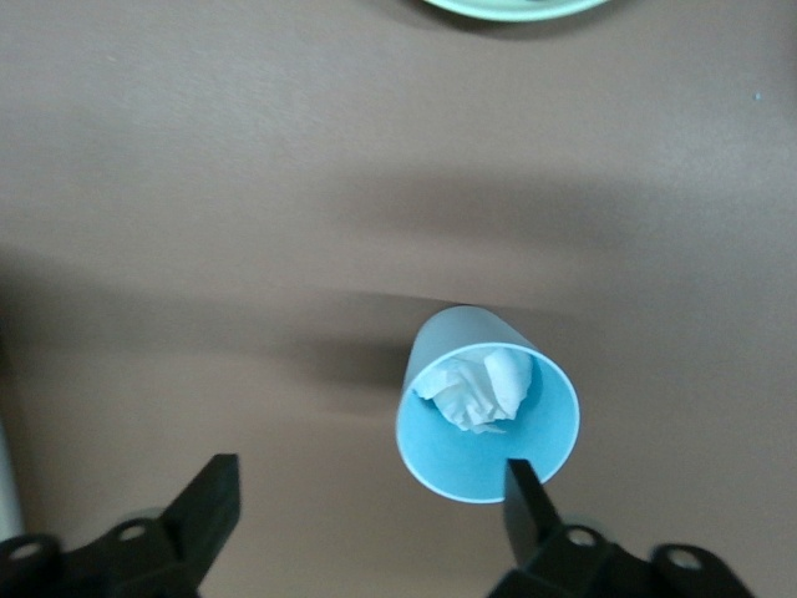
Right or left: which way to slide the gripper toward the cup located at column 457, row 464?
Hmm, right.

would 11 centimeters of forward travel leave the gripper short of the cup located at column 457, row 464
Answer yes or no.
No.

